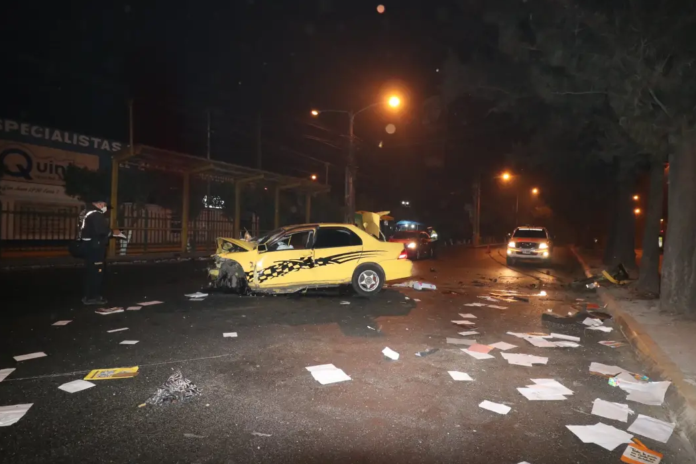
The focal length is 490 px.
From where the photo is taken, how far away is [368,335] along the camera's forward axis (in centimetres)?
733

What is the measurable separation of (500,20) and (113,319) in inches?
346

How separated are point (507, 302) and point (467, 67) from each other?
534 centimetres

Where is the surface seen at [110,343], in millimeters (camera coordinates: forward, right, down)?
(6540, -3136, 1468)

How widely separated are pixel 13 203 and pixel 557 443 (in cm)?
2379

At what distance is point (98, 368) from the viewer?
17.9 ft

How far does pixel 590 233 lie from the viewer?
47850 millimetres

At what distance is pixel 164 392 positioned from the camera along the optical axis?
4751 mm

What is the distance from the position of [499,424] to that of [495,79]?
8.85m

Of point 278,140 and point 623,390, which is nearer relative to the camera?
point 623,390

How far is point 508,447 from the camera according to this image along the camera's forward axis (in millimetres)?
3735

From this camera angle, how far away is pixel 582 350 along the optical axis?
6812 mm

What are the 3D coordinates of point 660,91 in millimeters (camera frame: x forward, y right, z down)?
(8231, 5382, -2424)

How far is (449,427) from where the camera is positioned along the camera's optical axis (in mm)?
4097

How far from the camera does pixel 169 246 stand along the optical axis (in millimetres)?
23662

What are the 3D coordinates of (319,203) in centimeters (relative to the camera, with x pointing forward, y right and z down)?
(3138, -184, -185)

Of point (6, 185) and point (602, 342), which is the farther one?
point (6, 185)

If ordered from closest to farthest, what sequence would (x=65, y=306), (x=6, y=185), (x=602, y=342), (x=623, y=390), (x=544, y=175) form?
(x=623, y=390), (x=602, y=342), (x=65, y=306), (x=6, y=185), (x=544, y=175)

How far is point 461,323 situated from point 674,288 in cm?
414

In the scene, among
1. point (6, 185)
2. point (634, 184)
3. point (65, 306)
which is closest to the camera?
point (65, 306)

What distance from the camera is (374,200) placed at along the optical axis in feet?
165

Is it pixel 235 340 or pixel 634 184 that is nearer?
pixel 235 340

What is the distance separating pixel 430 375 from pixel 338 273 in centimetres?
545
